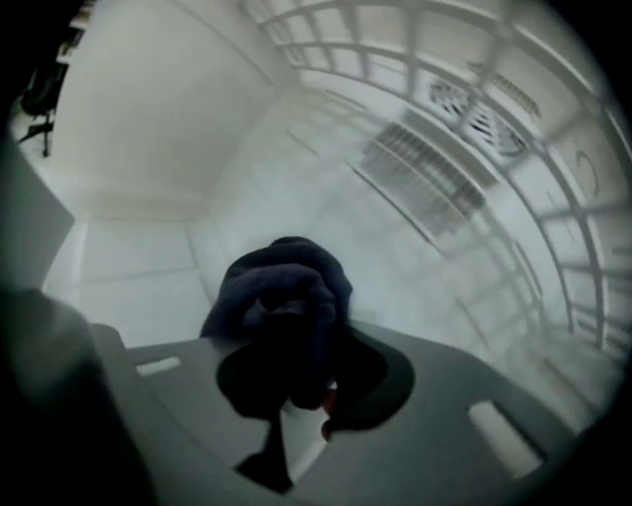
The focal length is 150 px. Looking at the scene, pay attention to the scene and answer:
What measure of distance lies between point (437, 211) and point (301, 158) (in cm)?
11.4

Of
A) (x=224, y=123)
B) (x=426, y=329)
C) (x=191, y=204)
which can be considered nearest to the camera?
(x=426, y=329)

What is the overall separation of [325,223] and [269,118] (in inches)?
5.67

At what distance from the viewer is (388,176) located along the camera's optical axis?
0.09 m

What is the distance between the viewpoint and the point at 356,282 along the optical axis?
101 millimetres

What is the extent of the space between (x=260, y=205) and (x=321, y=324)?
11.9 centimetres

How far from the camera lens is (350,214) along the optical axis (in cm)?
10.4

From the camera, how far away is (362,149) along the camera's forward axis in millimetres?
98

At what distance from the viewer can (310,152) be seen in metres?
0.12

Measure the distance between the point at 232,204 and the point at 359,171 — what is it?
0.455 feet

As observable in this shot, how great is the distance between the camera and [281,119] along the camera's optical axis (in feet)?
0.42

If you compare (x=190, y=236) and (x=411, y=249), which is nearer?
(x=411, y=249)

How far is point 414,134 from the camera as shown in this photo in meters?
0.08

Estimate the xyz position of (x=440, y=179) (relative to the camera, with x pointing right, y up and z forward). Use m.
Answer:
(0.082, 0.045, 0.077)

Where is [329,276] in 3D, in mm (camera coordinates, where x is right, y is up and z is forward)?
(9, -20, 102)

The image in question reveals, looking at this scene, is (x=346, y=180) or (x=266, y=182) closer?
(x=346, y=180)

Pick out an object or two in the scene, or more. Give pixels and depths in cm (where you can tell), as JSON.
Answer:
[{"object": "back vent", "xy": [426, 183], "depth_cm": 8.1}, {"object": "cloth", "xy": [280, 293]}]

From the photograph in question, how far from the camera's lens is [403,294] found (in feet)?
0.29
